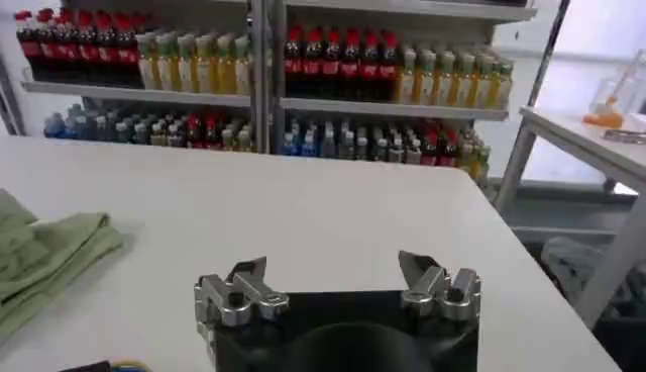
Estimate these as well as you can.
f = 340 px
Q1. Check whether the distance from the camera to the spot at pixel (448, 171) exceeds 4 feet. Reply YES or NO.
A1. NO

Q2. How far is the spot at pixel (193, 120) from me, looking through this camera in feet? No need to be exact.
A2. 4

Q3. Work out how far the spot at pixel (3, 157) is from the camera's viewpoint. [feet] No need to be exact.
A3. 2

